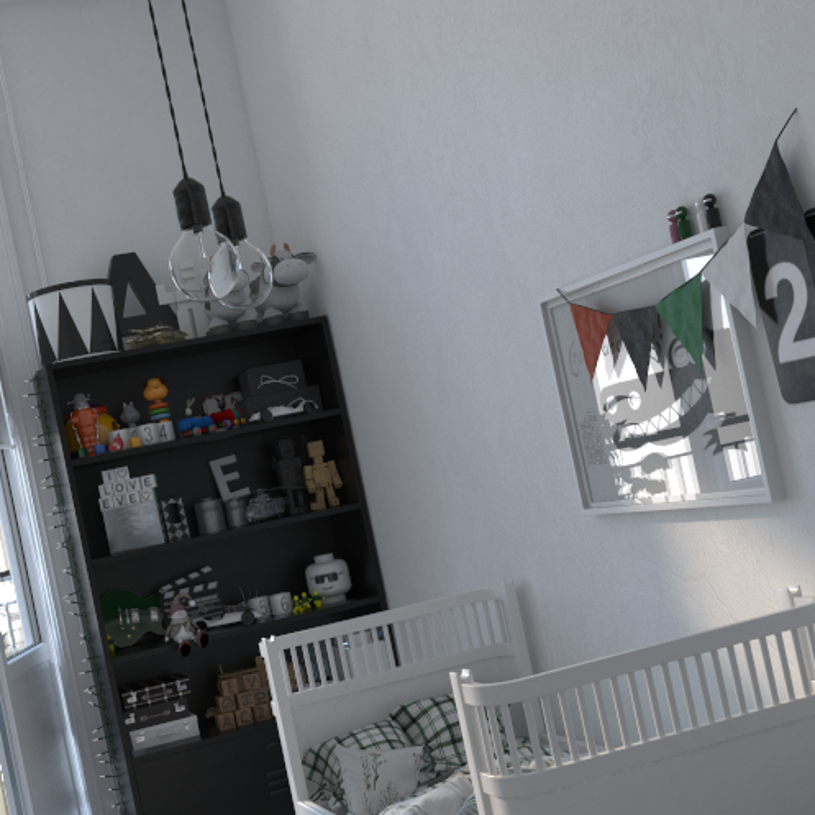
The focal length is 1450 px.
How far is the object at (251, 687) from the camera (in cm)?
470.8
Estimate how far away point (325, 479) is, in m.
4.702
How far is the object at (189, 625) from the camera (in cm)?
442.5
